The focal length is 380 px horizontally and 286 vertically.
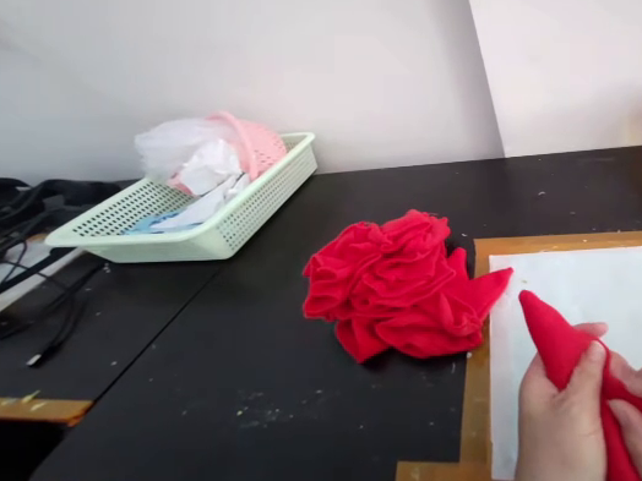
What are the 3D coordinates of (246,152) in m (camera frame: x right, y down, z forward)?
(-0.120, -0.189, 0.686)

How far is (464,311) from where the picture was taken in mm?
385

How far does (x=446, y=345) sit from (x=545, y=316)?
14.2 cm

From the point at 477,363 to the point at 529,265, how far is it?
0.488 ft

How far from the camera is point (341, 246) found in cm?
45.3

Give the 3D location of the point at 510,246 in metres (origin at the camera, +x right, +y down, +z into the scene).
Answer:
(0.233, 0.020, 0.470)

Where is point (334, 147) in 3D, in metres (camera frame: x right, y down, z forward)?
(0.016, -0.246, 0.802)

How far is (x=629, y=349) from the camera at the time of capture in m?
0.33

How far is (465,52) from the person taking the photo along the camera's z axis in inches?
19.37

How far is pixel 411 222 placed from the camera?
0.41 metres

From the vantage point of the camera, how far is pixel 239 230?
68.1 centimetres

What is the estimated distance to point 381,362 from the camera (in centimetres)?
44.4

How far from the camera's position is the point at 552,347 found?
0.857 feet

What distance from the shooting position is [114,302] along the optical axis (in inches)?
28.91
